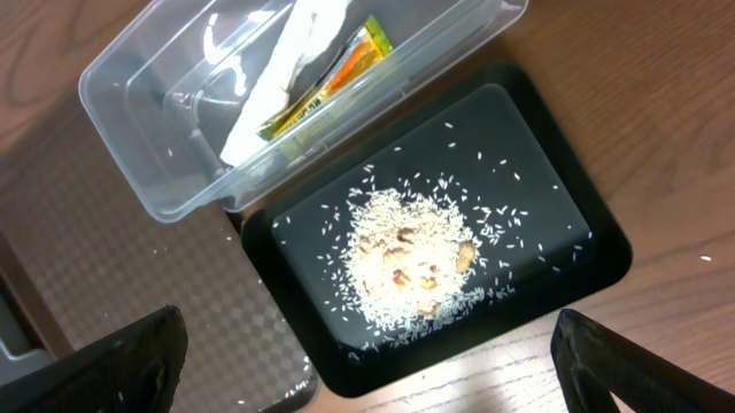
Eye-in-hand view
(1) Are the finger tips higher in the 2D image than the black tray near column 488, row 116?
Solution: No.
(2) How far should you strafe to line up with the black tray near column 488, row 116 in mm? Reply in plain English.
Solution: From here, 101 millimetres right.
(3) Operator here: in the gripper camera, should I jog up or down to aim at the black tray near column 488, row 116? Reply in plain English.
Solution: Go up to aim at the black tray near column 488, row 116.
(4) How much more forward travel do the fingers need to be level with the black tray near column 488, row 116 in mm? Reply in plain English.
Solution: That'd be 238 millimetres.
